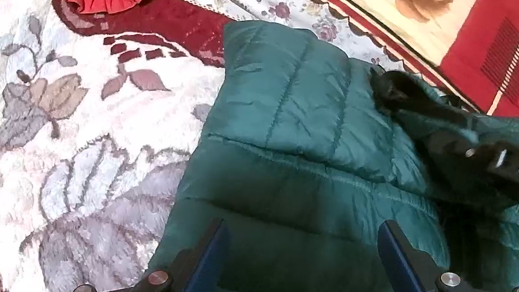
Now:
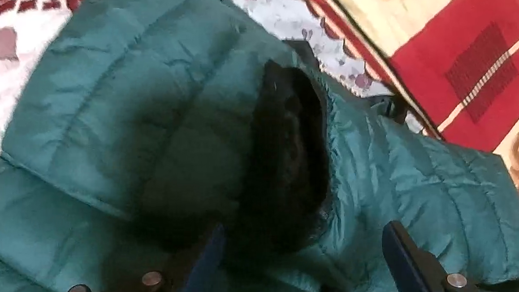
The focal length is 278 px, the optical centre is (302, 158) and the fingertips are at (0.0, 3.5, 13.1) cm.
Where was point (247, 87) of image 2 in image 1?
[373, 100]
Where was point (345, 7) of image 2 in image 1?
[398, 35]
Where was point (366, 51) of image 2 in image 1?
[420, 65]
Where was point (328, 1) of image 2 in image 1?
[385, 32]
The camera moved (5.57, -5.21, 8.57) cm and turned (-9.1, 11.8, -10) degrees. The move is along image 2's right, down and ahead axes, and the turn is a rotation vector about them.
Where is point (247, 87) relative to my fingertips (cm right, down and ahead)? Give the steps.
Match in image 1: (373, 100)
Lens distortion: too large to triangulate
Depth by eye ≈ 14.9 cm
Right of the camera ≈ -3.1 cm
Down from the camera ≈ -4.0 cm
Offset = (right, down, depth) − fingertips = (-3.1, -4.0, 14.9) − (0.0, 3.5, 13.1) = (-3.1, -7.5, 1.8) cm
Would closing now pinch that exact spot? no
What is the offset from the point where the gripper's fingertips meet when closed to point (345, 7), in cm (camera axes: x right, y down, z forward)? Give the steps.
Match in image 1: (398, 35)
Lens distortion: too large to triangulate
Depth by eye ≈ 27.8 cm
Right of the camera ≈ 4.8 cm
Down from the camera ≈ -17.1 cm
Offset = (right, down, depth) − fingertips = (4.8, -17.1, 27.8) − (0.0, 3.5, 13.1) = (4.8, -20.6, 14.7) cm
Would closing now pinch that exact spot? no
